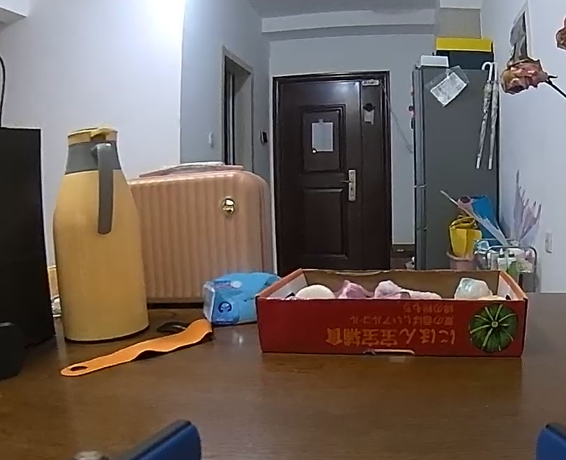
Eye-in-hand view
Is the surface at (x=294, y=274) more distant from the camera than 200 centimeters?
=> No
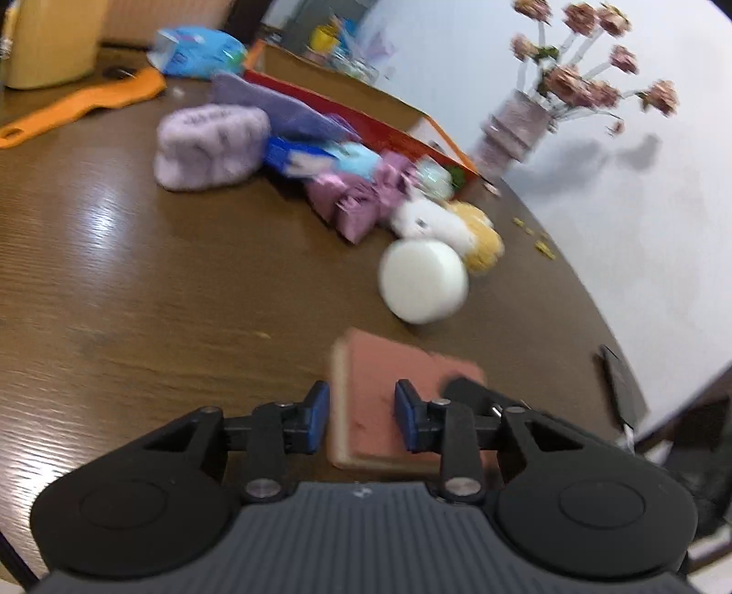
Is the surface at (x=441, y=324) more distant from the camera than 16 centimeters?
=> Yes
